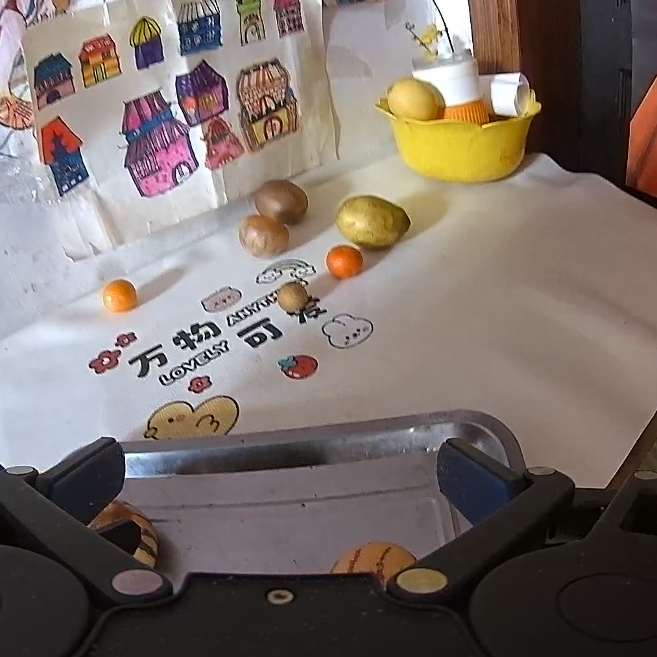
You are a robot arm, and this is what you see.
To get to the small brown-yellow fruit at (x=262, y=234) in this view, which way must the yellow bowl at (x=460, y=152) slide, left or right? left
Work out the camera-relative left/right, up/down and forward/back move that takes the yellow fruit at (x=417, y=99) to the spot where the yellow bowl at (x=460, y=152) is. 55 mm to the right, 55 mm down and 20 mm forward
To get to the small brown-yellow fruit at (x=262, y=234), must the tan round fruit at (x=381, y=559) move right or left in the picture? left
